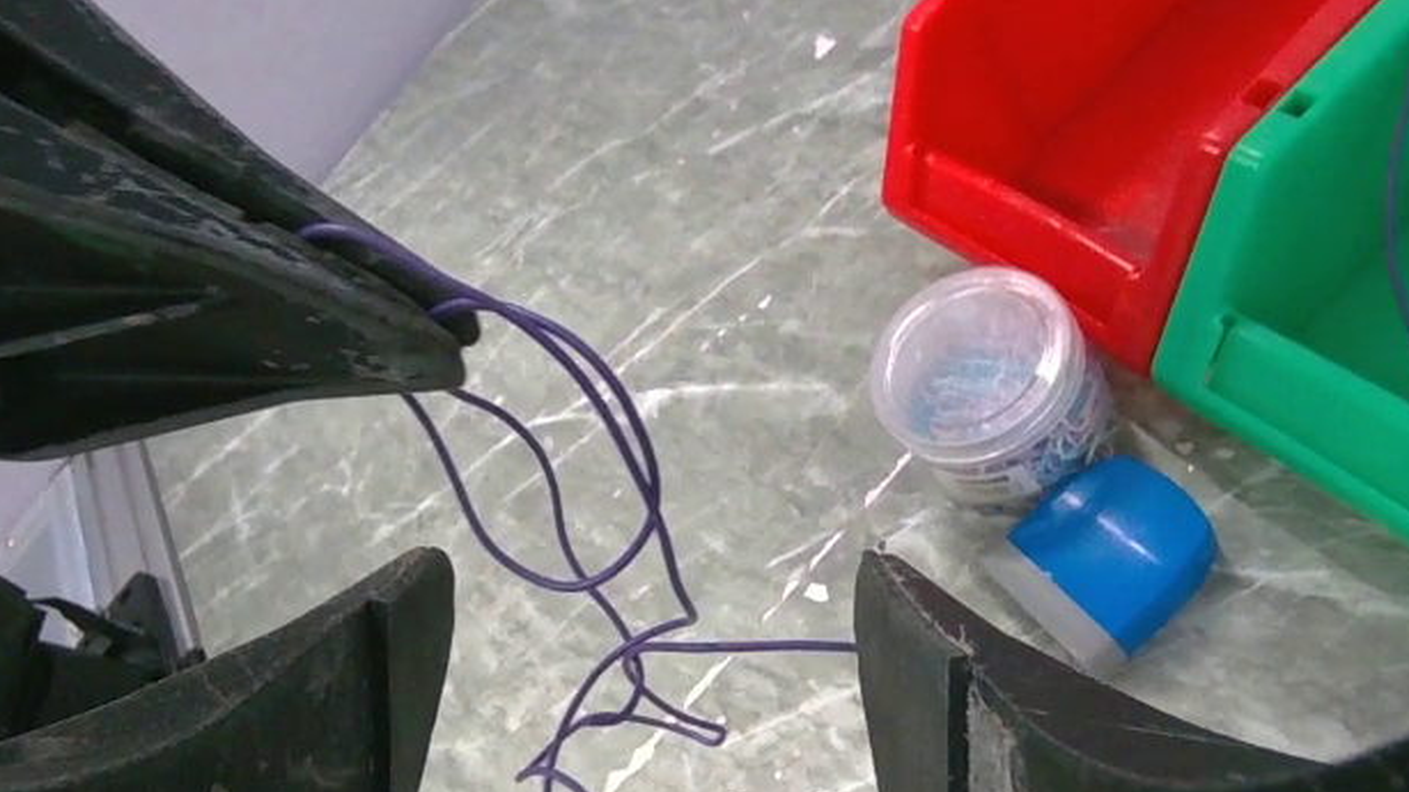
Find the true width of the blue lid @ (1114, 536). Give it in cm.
A gripper closing on the blue lid @ (1114, 536) needs an opening of about 4.3 cm.
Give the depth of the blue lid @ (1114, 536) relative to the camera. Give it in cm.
The blue lid @ (1114, 536) has a depth from the camera of 26.7 cm.
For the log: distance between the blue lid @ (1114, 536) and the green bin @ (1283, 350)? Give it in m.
In the real scene, the blue lid @ (1114, 536) and the green bin @ (1283, 350) are separated by 0.062 m, point to point.
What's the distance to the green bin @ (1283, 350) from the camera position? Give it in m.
The camera is separated from the green bin @ (1283, 350) by 0.239 m.
